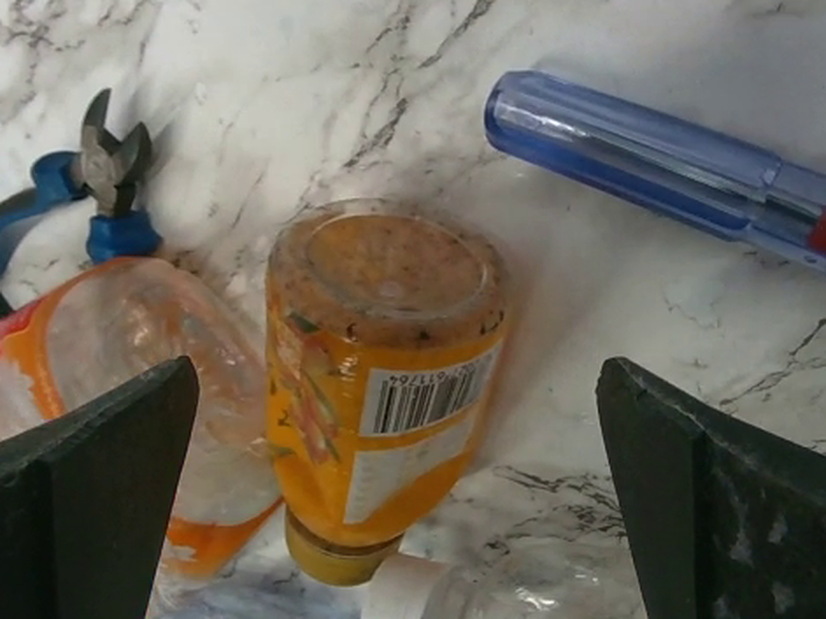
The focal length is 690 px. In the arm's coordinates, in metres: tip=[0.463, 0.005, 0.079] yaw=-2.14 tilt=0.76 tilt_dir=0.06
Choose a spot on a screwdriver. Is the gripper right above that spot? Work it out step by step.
Screwdriver: at (697, 181)
Where the gripper would land: (398, 370)
Offset right in the image ≈ 0.053 m
Offset up in the image ≈ 0.038 m
Image right, in the arm's axes = (cos(yaw), sin(yaw)) = (cos(-2.14), sin(-2.14)) = (-0.539, -0.842)
Image up, in the arm's axes = (-sin(yaw), cos(yaw)) = (0.842, -0.539)
Move = offset right × image right + offset up × image up = 0.053 × (-0.539, -0.842) + 0.038 × (0.842, -0.539) = (0.003, -0.065) m
Goal = tip + move = (0.463, 0.005) + (0.003, -0.065) = (0.466, -0.060) m
Length of the move = √(0.003² + (-0.065)²) = 0.065 m
Lined up (within 0.02 m)? 0.065 ≥ 0.02, so no
